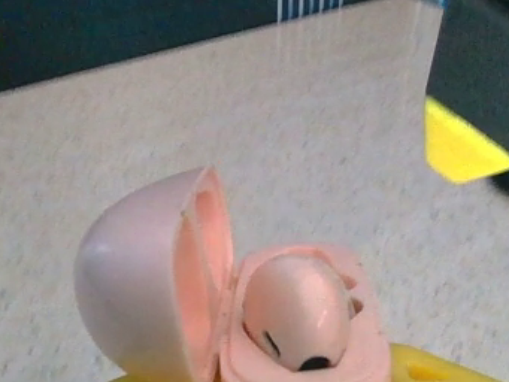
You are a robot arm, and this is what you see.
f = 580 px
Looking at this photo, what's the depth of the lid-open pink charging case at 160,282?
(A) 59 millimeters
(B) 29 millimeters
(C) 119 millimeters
(A)
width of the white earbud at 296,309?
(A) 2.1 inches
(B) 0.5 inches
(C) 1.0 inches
(B)
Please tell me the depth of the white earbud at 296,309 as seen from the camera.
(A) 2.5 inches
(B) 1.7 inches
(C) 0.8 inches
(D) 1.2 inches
(A)
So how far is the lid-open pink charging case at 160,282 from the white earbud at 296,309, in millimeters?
15 millimeters
